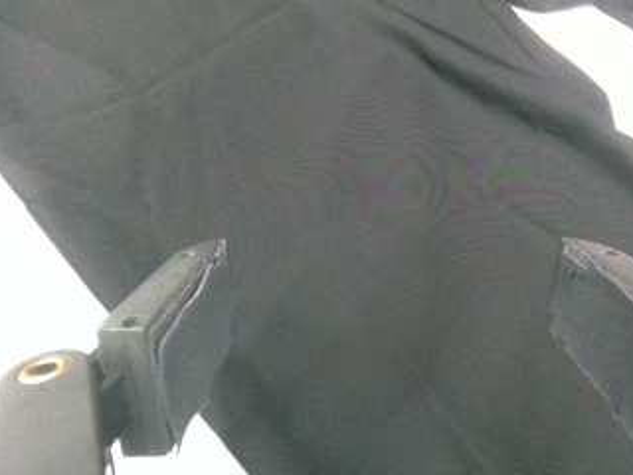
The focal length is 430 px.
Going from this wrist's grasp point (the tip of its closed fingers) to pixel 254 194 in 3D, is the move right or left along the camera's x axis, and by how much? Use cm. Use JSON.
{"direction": "left", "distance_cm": 4.0}

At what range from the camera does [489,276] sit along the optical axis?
0.470 ft

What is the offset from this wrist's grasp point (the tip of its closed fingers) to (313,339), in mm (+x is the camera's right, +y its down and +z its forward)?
(-19, 24, 21)

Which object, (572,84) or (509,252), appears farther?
(572,84)

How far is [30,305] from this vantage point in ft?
0.444

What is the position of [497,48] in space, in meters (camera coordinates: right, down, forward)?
(0.081, -0.084, 0.184)

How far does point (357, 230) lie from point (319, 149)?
0.117 ft

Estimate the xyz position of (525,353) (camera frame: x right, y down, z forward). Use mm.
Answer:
(69, 38, 136)

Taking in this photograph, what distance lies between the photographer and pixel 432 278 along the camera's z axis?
0.467 feet

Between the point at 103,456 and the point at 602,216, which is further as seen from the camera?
the point at 602,216

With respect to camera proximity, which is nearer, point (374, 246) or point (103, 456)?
point (103, 456)

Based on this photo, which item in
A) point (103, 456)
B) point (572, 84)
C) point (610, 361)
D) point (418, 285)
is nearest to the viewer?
point (103, 456)

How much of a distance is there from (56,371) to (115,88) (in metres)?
0.138

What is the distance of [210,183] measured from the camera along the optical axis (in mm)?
155

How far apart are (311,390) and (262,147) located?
8.8cm

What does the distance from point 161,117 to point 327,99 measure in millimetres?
64

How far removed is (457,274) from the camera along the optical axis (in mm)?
143

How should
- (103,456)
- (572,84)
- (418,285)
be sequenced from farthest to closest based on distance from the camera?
1. (572,84)
2. (418,285)
3. (103,456)

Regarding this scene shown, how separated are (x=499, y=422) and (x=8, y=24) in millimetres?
238

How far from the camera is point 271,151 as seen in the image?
16.1 cm

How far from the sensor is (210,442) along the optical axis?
0.411 feet

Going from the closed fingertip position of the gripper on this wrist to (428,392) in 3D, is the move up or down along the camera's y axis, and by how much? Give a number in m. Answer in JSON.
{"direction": "down", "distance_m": 0.041}

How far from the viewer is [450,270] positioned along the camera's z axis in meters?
0.144

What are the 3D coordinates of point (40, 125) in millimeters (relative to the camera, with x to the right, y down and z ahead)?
(-100, -41, 163)

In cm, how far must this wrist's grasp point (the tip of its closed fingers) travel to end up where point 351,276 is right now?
3.0

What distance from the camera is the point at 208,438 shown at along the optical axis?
0.412 feet

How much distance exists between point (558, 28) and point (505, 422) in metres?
0.184
